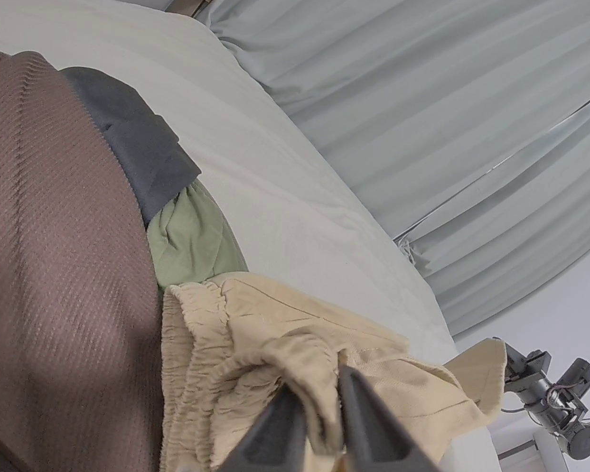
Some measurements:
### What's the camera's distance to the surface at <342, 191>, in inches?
About 37.8 inches.

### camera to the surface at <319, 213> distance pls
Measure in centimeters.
Somewhere near 52.8 centimeters.

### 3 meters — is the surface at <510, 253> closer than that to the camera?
yes

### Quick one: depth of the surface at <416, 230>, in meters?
It's about 1.305 meters away.

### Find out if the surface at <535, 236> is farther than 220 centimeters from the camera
no

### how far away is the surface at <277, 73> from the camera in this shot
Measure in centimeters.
89.0 centimeters.

